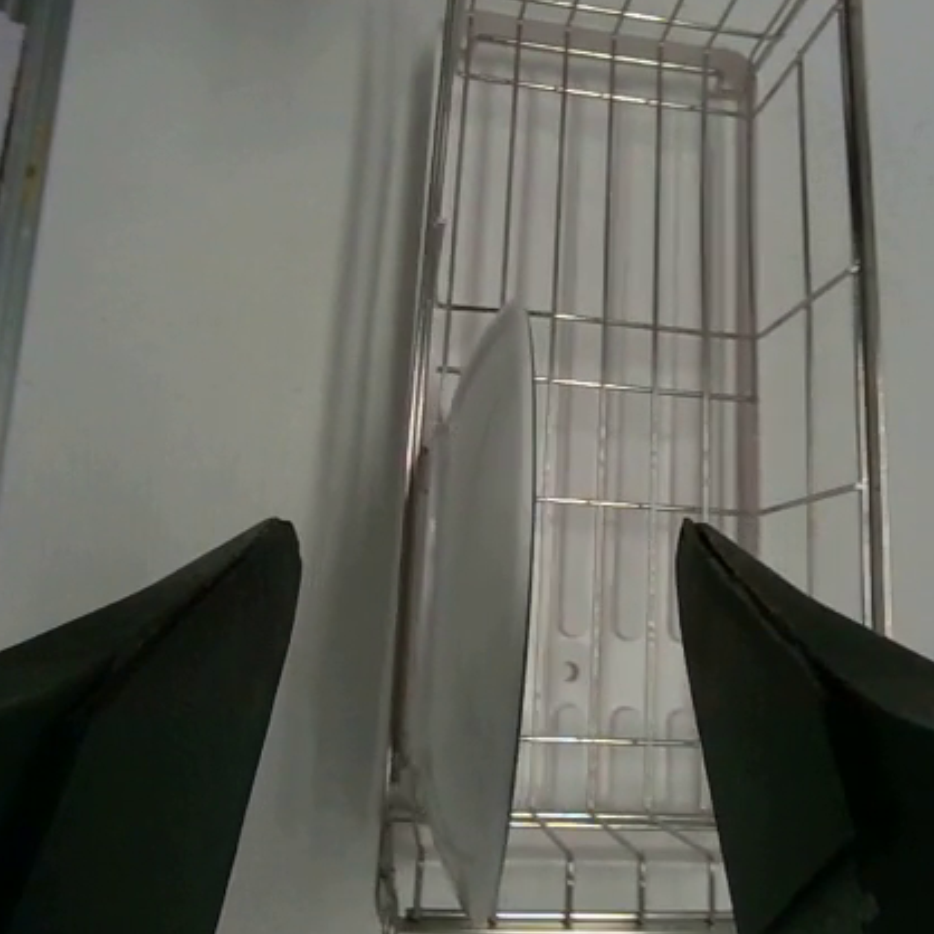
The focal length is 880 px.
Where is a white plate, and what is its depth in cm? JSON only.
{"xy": [470, 640], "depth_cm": 22.8}
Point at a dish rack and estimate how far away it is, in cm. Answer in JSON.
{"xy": [649, 166], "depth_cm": 49.4}
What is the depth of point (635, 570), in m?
0.443
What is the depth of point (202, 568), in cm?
11.8
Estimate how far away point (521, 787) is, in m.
0.413
